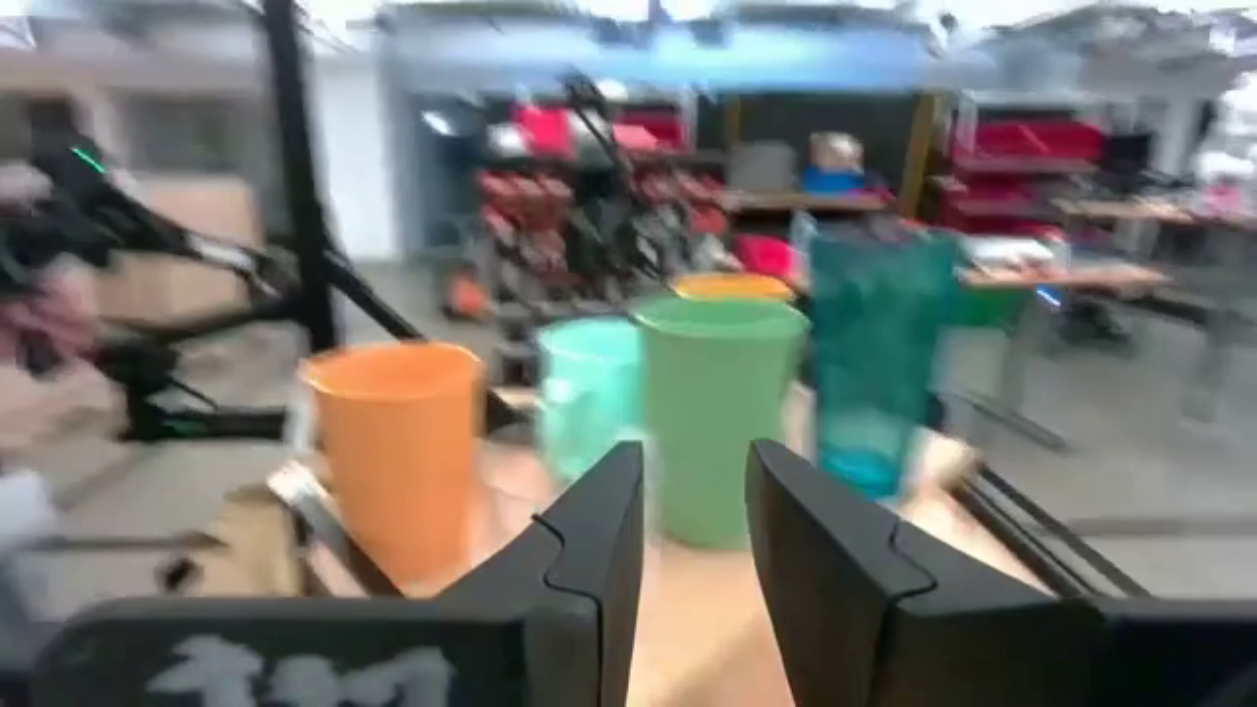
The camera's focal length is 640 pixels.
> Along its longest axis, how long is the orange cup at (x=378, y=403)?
It's about 122 mm long.
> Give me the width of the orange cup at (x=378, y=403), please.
Approximately 67 mm.
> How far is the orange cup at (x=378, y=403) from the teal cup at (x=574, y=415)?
Roughly 123 mm.
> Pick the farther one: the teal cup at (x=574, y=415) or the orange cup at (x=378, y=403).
The teal cup, it's more distant.
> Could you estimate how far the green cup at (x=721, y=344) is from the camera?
Approximately 294 mm.
